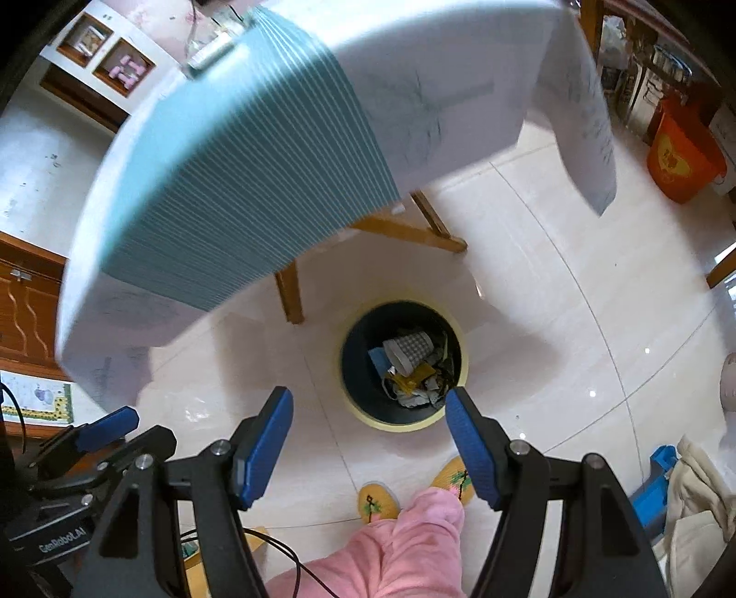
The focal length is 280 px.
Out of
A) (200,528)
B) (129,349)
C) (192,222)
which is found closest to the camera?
(200,528)

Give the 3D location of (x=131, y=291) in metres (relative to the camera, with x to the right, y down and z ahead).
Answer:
(-0.206, -0.022, 0.179)

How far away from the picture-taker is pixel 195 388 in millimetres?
927

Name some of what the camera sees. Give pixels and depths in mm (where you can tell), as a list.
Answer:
- round bin [462,368]: 427 mm
- checked paper cup [409,350]: 564 mm
- orange bucket [681,156]

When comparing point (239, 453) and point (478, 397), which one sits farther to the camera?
point (478, 397)

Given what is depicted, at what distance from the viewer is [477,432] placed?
0.267 feet

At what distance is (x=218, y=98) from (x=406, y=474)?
78.1 cm

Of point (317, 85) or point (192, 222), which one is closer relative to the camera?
point (317, 85)

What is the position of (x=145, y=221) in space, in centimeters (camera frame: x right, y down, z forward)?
(-15.2, -6.5, 13.8)

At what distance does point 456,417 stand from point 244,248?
7.57 inches

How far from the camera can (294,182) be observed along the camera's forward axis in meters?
0.17

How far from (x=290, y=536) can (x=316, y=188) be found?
99.5cm

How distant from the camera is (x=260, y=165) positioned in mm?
145

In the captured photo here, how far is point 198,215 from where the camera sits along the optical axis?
156 millimetres

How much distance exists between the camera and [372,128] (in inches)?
5.81

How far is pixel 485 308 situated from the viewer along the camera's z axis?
2.173 feet

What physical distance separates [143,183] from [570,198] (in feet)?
3.09

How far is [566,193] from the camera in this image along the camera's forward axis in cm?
63.6
